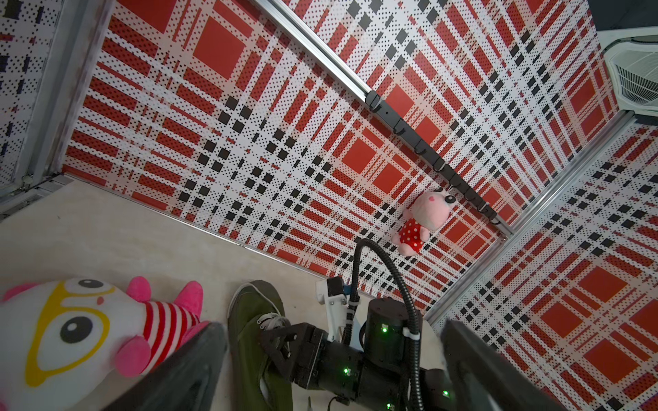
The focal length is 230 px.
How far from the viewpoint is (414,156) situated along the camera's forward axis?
633mm

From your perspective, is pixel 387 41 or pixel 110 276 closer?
pixel 110 276

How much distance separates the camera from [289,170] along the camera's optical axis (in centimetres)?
57.1

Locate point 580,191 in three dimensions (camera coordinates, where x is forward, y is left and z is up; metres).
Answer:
(0.767, -0.824, 0.036)

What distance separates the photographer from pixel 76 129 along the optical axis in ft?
1.39

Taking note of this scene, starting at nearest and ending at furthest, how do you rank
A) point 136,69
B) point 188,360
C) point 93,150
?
point 188,360 < point 136,69 < point 93,150

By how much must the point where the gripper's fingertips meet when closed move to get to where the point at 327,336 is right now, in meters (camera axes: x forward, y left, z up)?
(0.229, 0.007, -0.125)

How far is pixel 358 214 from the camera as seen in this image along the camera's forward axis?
68.9cm

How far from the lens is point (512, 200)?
2.638ft

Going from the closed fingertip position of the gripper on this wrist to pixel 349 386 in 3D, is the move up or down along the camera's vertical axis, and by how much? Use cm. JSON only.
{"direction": "down", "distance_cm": 16.5}

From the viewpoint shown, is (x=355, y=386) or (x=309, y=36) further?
(x=309, y=36)

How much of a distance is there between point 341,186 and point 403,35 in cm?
34.5

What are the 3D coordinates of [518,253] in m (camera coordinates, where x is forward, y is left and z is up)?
(0.831, -0.669, -0.168)

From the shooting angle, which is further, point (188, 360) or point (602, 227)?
point (602, 227)

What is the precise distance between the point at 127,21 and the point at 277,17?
0.790ft

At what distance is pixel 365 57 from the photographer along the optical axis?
49.0cm

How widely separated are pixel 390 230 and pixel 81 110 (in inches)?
29.97

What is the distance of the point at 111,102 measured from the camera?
1.373ft

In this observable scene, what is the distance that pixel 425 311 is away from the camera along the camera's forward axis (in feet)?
3.14

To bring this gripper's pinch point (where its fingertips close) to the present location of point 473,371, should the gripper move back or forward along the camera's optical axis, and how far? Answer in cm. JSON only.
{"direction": "back", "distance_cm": 2.1}

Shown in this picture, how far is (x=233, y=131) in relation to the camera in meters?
0.50

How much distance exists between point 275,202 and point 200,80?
0.958 ft

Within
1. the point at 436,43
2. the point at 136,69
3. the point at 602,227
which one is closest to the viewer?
the point at 136,69

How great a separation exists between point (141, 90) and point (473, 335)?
57.6 centimetres

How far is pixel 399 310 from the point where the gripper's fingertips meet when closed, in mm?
232

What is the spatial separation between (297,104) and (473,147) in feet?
1.67

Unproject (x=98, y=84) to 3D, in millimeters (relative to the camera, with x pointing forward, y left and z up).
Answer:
(402, 407, 194)
